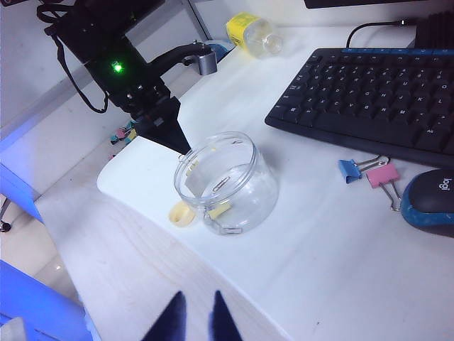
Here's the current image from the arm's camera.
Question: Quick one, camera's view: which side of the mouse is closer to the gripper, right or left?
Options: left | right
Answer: left

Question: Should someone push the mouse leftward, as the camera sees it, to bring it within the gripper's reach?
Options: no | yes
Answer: yes

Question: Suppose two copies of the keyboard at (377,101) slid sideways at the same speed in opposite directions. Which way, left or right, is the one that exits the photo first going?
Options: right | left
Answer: right

